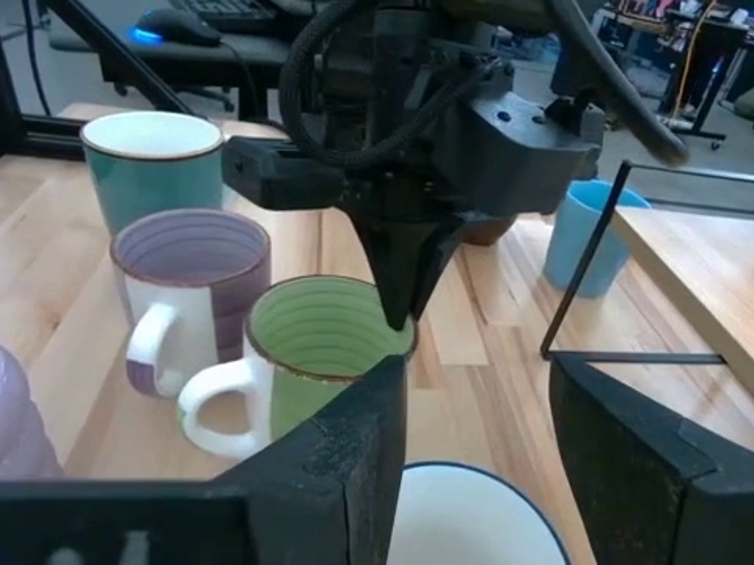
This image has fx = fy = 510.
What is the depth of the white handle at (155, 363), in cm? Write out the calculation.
True span ~ 4.8 cm
Endpoints: (148, 309), (159, 394)
Apparent span = sqrt((159 - 148)**2 + (394 - 309)**2) = 86 px
Depth = focal length * true span / apparent span = 510 * 4.8 / 86 = 28.5 cm
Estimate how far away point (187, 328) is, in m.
0.282
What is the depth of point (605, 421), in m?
0.079
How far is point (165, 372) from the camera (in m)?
0.290
